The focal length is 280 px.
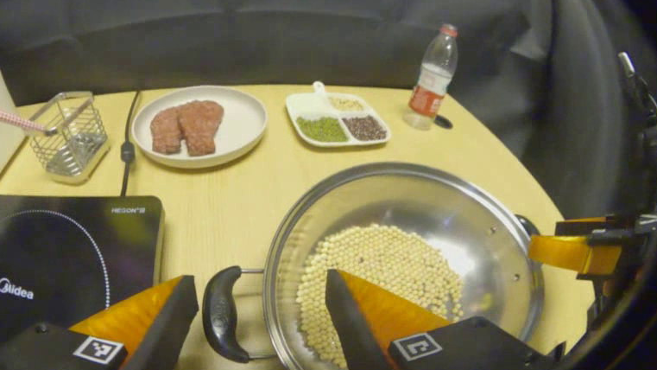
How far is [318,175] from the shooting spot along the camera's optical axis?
1.231 ft

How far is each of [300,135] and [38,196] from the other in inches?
14.68

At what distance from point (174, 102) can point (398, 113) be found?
17.14 inches

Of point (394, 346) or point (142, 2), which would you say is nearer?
point (394, 346)

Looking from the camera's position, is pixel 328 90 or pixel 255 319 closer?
pixel 255 319

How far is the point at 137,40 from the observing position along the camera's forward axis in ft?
1.194

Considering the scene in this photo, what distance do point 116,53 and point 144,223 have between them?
443 millimetres

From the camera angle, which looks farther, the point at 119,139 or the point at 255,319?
the point at 119,139

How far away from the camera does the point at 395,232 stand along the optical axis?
0.309 m

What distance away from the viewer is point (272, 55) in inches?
19.45

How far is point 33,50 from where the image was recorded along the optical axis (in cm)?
24.5

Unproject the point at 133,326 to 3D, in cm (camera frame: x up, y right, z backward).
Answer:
(-7.1, -7.3, -7.9)

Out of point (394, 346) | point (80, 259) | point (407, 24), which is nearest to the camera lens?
point (394, 346)

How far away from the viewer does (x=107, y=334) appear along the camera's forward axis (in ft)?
0.217

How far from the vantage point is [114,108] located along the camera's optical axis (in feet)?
1.286

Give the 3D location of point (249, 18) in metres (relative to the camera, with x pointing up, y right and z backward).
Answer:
(0.357, -0.129, -0.418)

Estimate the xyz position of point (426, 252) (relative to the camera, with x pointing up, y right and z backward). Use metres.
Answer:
(-0.088, 0.117, -0.297)

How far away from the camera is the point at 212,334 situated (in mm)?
141

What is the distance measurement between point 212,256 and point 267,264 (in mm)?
103

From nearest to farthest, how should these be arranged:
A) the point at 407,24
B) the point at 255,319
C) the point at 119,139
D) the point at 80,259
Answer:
the point at 80,259
the point at 255,319
the point at 119,139
the point at 407,24

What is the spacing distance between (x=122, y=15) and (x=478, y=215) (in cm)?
67.5

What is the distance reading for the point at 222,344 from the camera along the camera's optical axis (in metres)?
0.137

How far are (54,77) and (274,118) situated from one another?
518 mm
